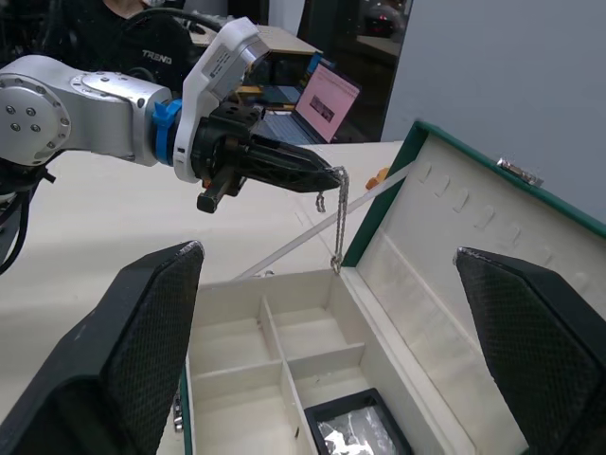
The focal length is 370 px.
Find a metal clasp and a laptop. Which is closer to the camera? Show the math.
Metal clasp: at (531, 179), depth ≈ 24.2 cm
Laptop: at (329, 95), depth ≈ 117.3 cm
Depths: 24.2 < 117.3
Closer to the camera: metal clasp
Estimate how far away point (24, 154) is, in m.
0.260
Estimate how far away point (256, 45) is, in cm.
24.6
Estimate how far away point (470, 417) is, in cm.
25.8
